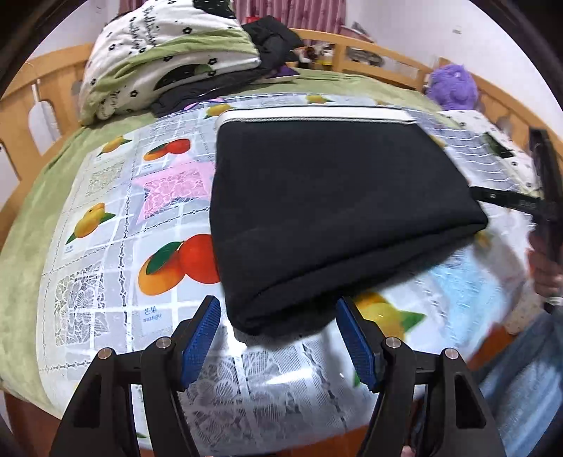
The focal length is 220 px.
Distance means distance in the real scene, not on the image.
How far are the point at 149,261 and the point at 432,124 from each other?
0.799m

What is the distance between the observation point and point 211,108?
0.393 metres

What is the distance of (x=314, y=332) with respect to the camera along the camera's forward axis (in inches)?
5.52

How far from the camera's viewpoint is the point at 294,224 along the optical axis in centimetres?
15.1

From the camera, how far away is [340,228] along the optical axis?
0.147 m

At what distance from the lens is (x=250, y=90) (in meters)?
0.518

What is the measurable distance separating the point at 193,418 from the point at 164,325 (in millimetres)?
71

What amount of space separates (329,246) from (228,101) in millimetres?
514

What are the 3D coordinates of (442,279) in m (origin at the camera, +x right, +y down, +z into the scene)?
(0.163, 0.035, 0.167)

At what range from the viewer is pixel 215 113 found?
1.255 feet

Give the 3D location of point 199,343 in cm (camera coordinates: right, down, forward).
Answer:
(-3.4, 4.3, 8.2)

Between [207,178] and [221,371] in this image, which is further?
[207,178]

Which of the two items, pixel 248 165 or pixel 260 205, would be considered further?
pixel 248 165

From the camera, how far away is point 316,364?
12.7 centimetres

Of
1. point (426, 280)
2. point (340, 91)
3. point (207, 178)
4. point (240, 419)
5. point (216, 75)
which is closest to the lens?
point (240, 419)

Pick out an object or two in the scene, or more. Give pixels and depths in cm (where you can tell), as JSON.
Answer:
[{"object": "fruit-print cloth", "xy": [116, 253], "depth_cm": 17.1}, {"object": "black garment", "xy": [271, 38]}, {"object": "black pants", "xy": [334, 210], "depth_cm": 16.0}, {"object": "purple plush toy", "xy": [454, 88]}]

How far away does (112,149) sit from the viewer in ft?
1.019

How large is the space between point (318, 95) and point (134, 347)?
0.621m
